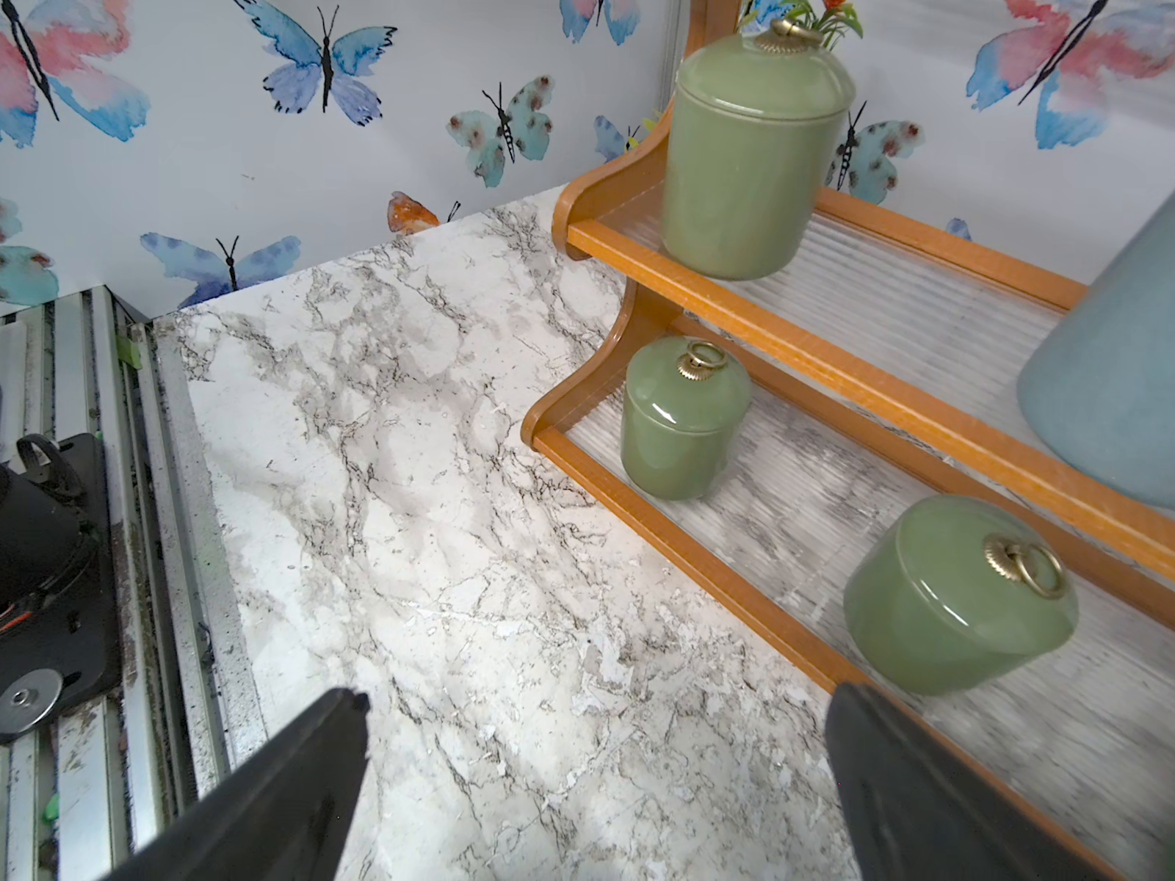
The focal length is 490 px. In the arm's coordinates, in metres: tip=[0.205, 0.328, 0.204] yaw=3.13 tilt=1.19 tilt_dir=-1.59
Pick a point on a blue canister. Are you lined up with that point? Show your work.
Blue canister: pixel (1151, 387)
Spot straight below the gripper: (576, 830)
Error right in the picture ≈ 0.179 m
Error up in the picture ≈ 0.092 m
Picture right, in the arm's axes = (cos(yaw), sin(yaw)) = (cos(3.13), sin(3.13)) = (-1.000, 0.012)
Picture up, in the arm's axes = (-sin(yaw), cos(yaw)) = (-0.012, -1.000)
Move = error right · picture right + error up · picture up = 0.179 · (-1.000, 0.012) + 0.092 · (-0.012, -1.000) = (-0.180, -0.090) m
Target = tip + move = (0.205, 0.328) + (-0.180, -0.090) = (0.025, 0.238) m
Length of the move = √((-0.180)² + (-0.090)²) = 0.201 m
Lined up (within 0.02 m)? 0.201 ≥ 0.02, so no
